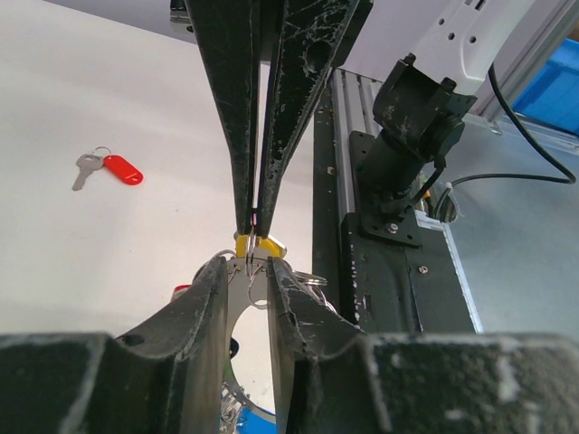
The red key at (119, 166) is on the left or the right of the end effector? left
Advance the TCP 31 centimetres along its approach direction: would it remain short of the red key at (119, 166)? Return a boolean. False
